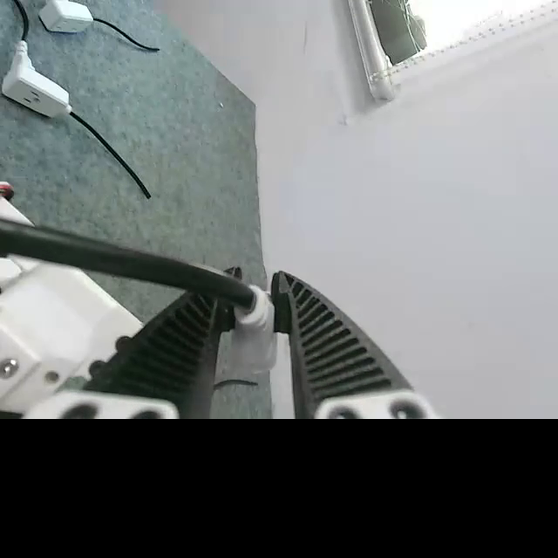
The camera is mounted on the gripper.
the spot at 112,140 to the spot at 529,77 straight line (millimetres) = 535
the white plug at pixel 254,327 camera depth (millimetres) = 115
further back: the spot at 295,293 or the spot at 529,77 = spot at 529,77
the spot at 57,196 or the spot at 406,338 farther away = spot at 406,338
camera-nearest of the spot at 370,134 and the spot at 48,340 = spot at 48,340
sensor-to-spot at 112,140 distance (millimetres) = 452
